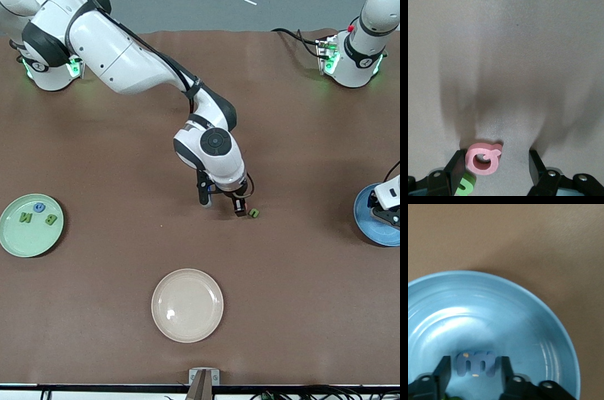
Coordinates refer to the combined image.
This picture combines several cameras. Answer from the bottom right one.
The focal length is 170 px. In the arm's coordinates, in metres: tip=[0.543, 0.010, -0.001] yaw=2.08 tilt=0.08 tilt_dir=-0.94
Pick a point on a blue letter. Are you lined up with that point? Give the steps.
Blue letter: at (476, 363)
Going straight down, the gripper lands at: (475, 370)
Error right in the image ≈ 0.002 m
Error up in the image ≈ 0.010 m
Image right, in the arm's axes = (cos(yaw), sin(yaw)) = (cos(2.08), sin(2.08)) = (-0.487, 0.873)
Image up, in the arm's axes = (-sin(yaw), cos(yaw)) = (-0.873, -0.487)
Move = error right × image right + error up × image up = 0.002 × (-0.487, 0.873) + 0.010 × (-0.873, -0.487) = (-0.010, -0.003) m
Target = tip + move = (0.543, 0.010) + (-0.010, -0.003) = (0.533, 0.007) m
Length of the move = √((-0.010)² + (-0.003)²) = 0.010 m
Lined up (within 0.02 m)? 0.010 < 0.02, so yes
